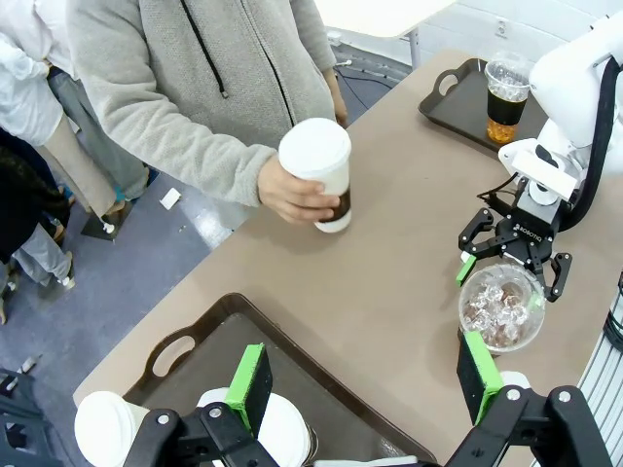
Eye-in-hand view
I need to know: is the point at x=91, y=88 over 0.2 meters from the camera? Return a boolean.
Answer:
True
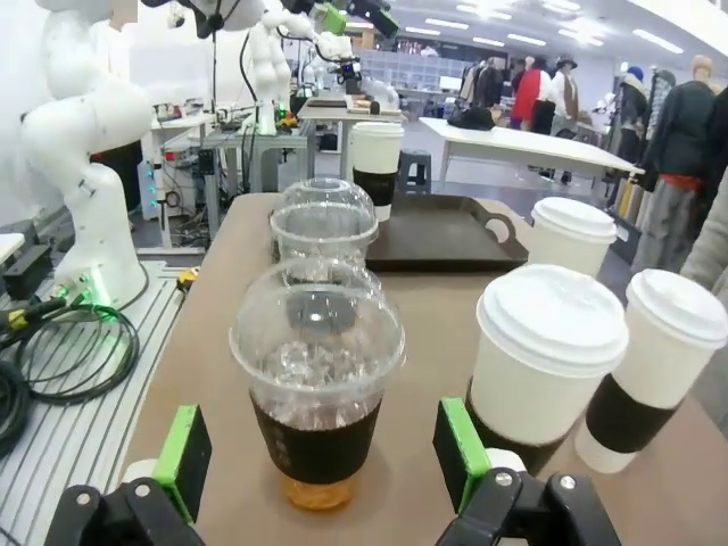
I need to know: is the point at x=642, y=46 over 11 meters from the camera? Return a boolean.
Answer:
False
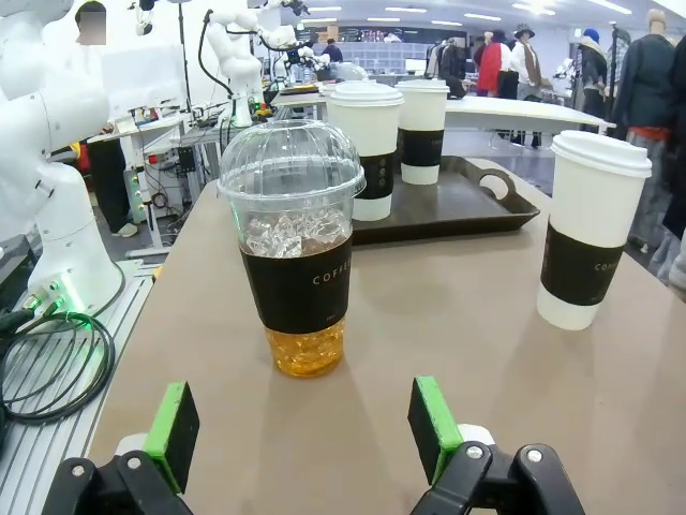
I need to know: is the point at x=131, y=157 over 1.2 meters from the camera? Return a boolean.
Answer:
True
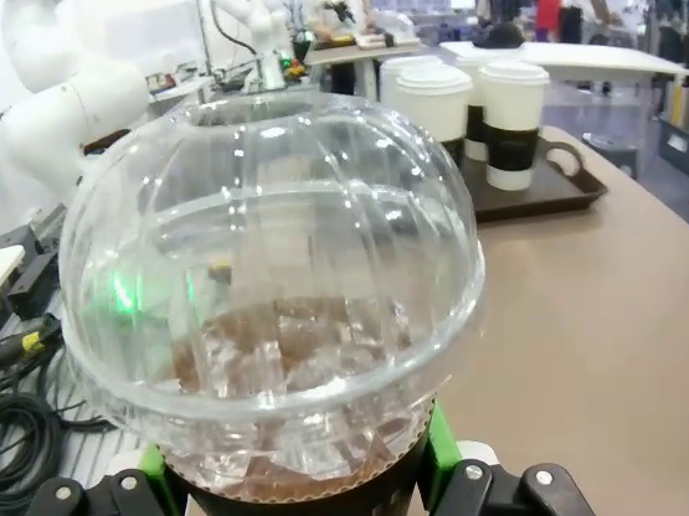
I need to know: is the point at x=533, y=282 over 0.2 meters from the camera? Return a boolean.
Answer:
True
